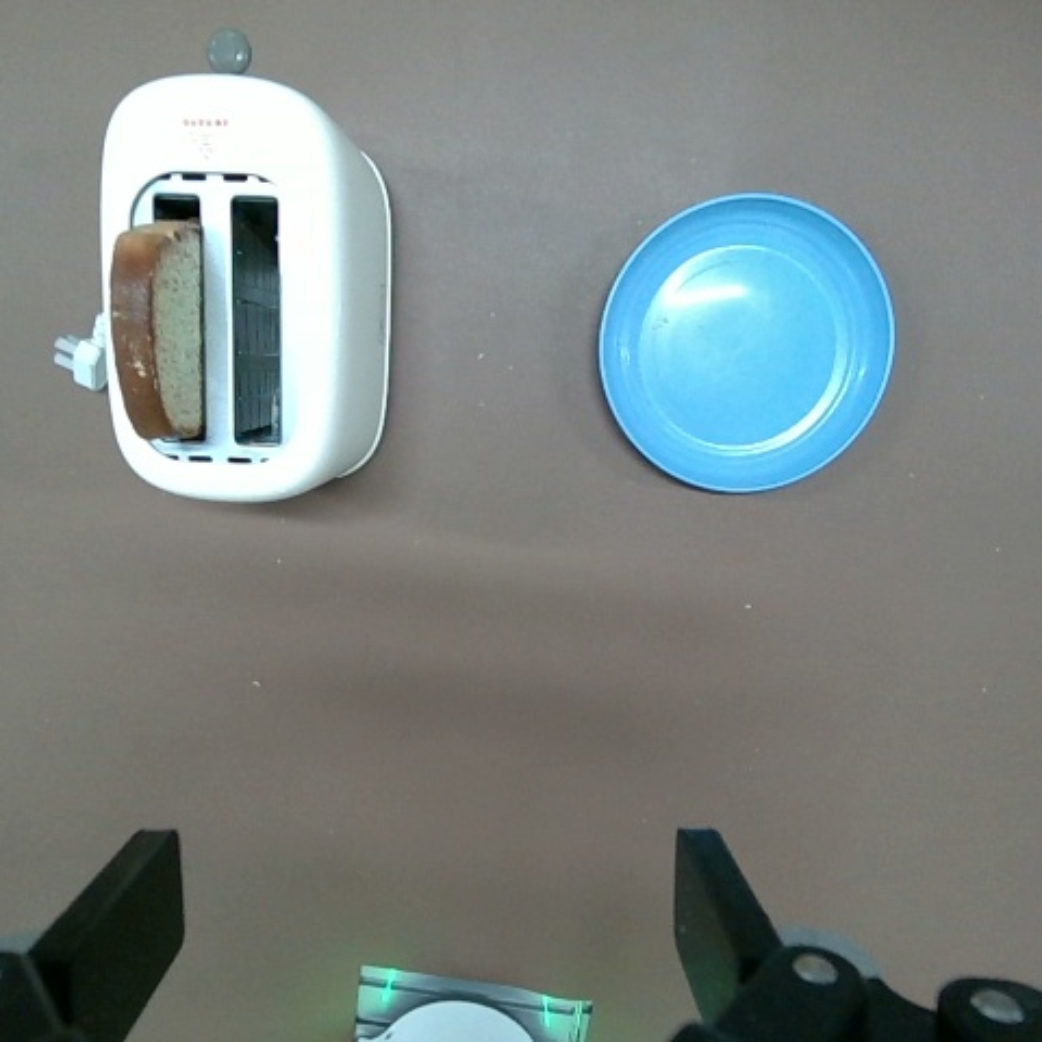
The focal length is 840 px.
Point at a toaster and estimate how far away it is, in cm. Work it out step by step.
Location: (239, 283)
Edge pixels: (217, 500), (236, 75)
Apparent span = sqrt((236 - 217)^2 + (500 - 75)^2) = 425 px
Actual span: about 22.0 cm
Depth = focal length * actual span / apparent span = 840 * 22.0 / 425 = 43.5 cm
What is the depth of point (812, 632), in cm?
62.6
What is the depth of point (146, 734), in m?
0.668
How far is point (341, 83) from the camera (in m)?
0.569
